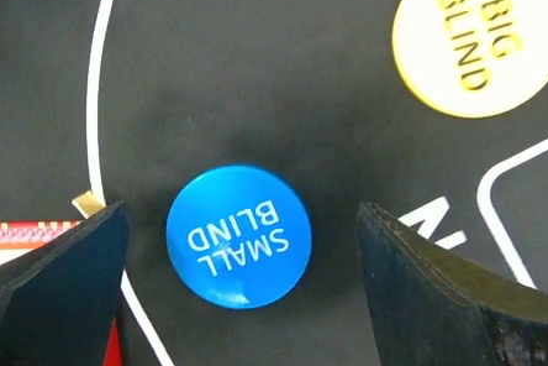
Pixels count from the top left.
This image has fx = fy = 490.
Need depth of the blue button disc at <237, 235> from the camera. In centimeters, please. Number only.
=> 15.8
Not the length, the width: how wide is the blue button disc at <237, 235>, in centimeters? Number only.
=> 4.8
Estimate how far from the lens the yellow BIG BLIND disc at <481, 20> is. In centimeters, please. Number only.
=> 14.6
